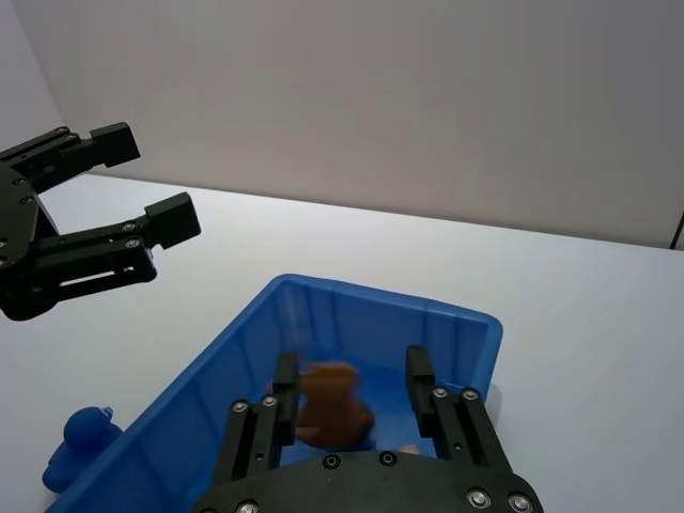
Operator: Farther one, pixel (185, 227) or the small blue toy at (76, 445)?
[a] the small blue toy at (76, 445)
[b] pixel (185, 227)
Robot: a
Operator: In this picture, how far from the camera is pixel (478, 175)?
[a] 50 cm
[b] 96 cm
Robot: a
Operator: Find out if pixel (425, 235) is farther than 98 cm from the camera
[a] Yes
[b] No
Robot: b
Operator: Work out how far pixel (145, 148) is from the camera's viewpoint.
[a] 16 cm
[b] 44 cm
[c] 26 cm
[d] 73 cm
Robot: d
Operator: What's the camera's distance to pixel (428, 106)?
[a] 26 cm
[b] 8 cm
[c] 49 cm
[d] 14 cm
Robot: c
Operator: I need to know if pixel (541, 459) is closer than 40 cm to the camera.
[a] No
[b] Yes
Robot: b
